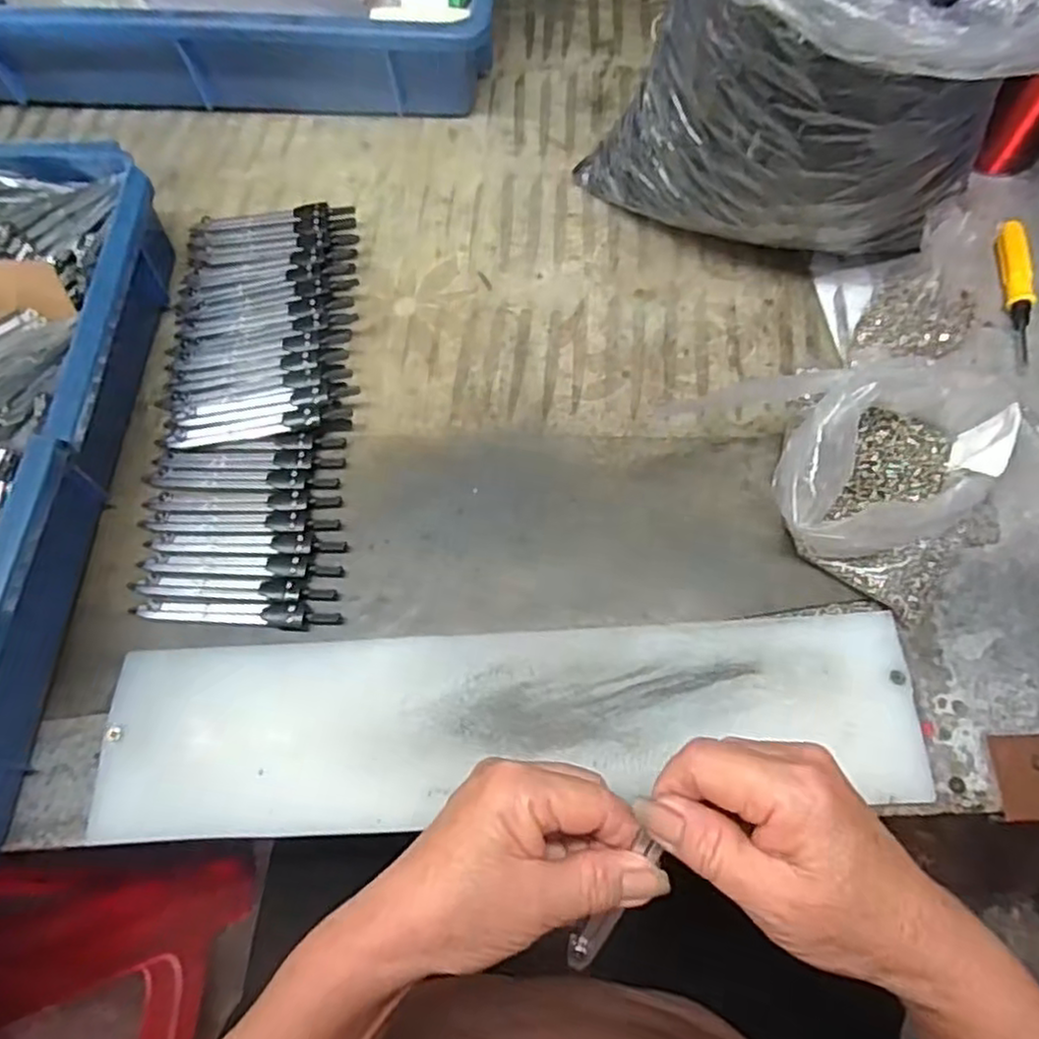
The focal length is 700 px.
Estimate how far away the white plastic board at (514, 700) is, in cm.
34.9
